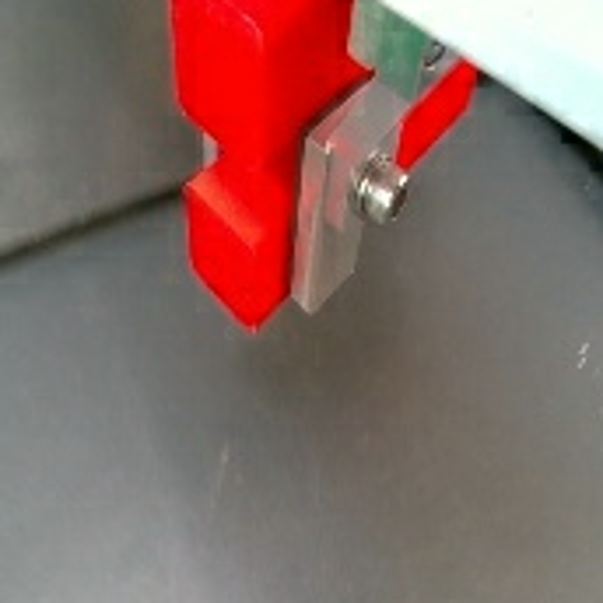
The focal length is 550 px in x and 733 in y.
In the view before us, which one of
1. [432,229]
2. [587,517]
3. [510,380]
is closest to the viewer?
[587,517]

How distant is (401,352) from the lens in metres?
0.19

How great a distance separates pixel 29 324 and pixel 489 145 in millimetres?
194

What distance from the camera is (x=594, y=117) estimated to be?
0.229 feet

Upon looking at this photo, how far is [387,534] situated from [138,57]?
0.507ft

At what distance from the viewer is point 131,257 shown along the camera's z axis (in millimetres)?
205

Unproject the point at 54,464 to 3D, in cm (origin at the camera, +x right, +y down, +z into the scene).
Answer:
(-7.7, 3.8, 16.2)

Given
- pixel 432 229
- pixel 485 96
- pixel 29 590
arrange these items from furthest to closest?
pixel 485 96, pixel 432 229, pixel 29 590

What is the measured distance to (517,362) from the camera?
19.0 centimetres

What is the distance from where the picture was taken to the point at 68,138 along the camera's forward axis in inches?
7.83

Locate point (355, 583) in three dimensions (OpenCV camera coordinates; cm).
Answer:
(1.5, 5.8, 15.1)

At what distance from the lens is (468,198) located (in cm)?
22.9

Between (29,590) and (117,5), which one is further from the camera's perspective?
(117,5)

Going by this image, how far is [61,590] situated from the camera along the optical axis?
144 millimetres

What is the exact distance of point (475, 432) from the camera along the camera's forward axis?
0.18 m

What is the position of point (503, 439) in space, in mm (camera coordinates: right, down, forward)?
(62, 32, 175)

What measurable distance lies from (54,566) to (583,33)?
0.15 meters

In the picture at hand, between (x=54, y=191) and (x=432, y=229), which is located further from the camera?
(x=432, y=229)

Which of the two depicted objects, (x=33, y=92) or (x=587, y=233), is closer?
(x=33, y=92)

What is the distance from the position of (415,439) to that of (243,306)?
7.2cm

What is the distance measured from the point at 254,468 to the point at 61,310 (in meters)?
0.09

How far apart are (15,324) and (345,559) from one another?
12.9 cm

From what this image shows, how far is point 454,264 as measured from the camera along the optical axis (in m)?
0.21
